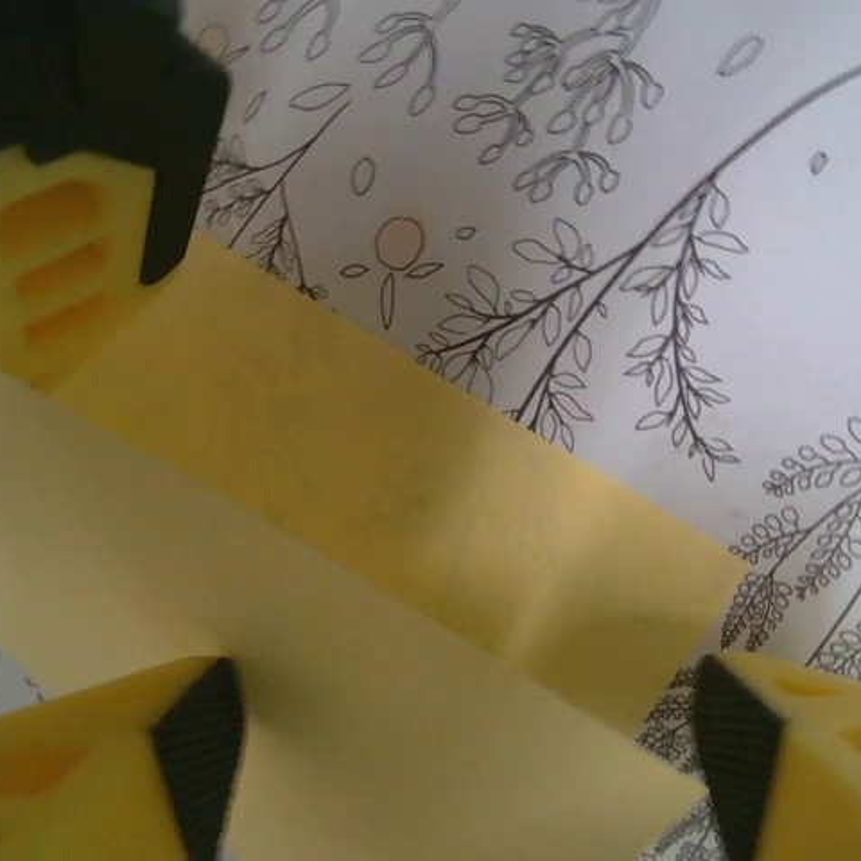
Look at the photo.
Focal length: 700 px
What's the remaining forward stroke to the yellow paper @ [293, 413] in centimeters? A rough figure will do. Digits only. 5
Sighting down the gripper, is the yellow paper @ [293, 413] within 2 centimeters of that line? no
